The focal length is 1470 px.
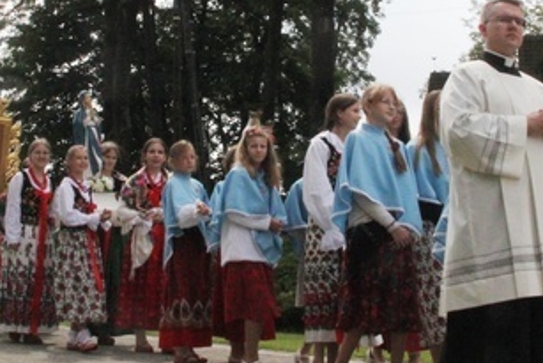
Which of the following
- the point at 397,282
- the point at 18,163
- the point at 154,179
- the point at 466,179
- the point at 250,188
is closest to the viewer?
the point at 466,179

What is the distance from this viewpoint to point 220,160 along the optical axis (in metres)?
48.5

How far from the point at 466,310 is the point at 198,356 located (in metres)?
5.03

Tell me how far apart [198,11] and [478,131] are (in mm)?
42494

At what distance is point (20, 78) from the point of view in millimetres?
50058

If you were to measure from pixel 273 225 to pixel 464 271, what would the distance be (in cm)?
382

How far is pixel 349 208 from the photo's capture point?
32.0 ft

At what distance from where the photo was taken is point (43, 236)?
1508cm

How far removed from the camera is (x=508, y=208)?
312 inches

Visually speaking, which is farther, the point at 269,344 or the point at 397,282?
the point at 269,344

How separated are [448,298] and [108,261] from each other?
8.13m

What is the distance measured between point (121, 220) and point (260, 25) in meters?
36.7

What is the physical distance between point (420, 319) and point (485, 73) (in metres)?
2.19

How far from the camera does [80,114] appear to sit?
763 inches

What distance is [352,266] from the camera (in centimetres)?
984

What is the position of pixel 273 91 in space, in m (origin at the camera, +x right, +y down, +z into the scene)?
(0.05, -2.31, 37.40)

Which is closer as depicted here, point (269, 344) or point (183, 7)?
point (269, 344)

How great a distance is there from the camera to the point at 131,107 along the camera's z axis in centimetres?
4597

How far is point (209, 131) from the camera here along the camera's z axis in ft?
165

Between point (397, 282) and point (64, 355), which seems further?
point (64, 355)

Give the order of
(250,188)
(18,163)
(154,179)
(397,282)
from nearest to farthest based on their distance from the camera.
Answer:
(397,282) < (250,188) < (154,179) < (18,163)

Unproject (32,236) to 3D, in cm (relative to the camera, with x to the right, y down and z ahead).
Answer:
(-248, 57, 1531)

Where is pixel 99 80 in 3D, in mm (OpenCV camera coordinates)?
(-5796, -3407, 49465)
